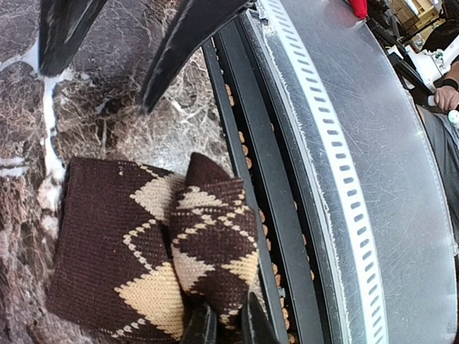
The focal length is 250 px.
Horizontally in the image, the brown argyle sock at (122,244) is, relative to the metal rail at (343,179), to the left.
the depth move for the brown argyle sock at (122,244) to reach the metal rail at (343,179), relative to the camera, is farther
Sliding the brown argyle sock at (122,244) over to the metal rail at (343,179) would move it in the image in this vertical direction: up.
